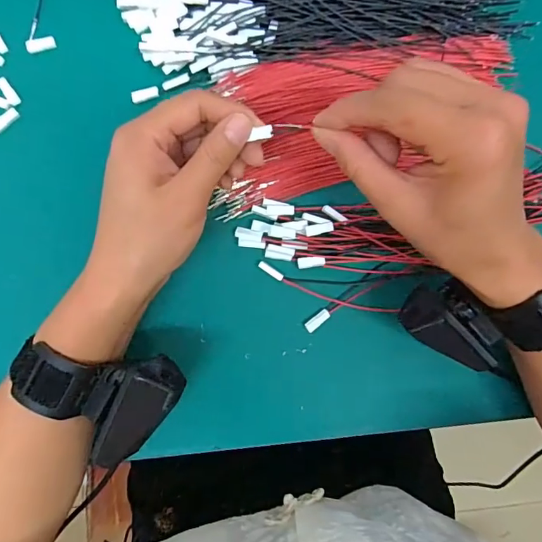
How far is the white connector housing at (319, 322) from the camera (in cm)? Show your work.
Edges: (306, 330), (329, 311)
Actual size ≈ 2.1 cm
Apparent size = √((329 − 306)² + (330 − 311)²) = 30 px
Focal length ≈ 450 px
Distance from the camera = focal length × actual size / apparent size = 450 × 2.1 / 30 = 31.5 cm
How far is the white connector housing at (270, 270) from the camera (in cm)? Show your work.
Edges: (258, 262), (283, 279)
Actual size ≈ 2.1 cm
Apparent size = √((283 − 258)² + (279 − 262)²) = 30 px
Distance from the camera = focal length × actual size / apparent size = 450 × 2.1 / 30 = 31.5 cm
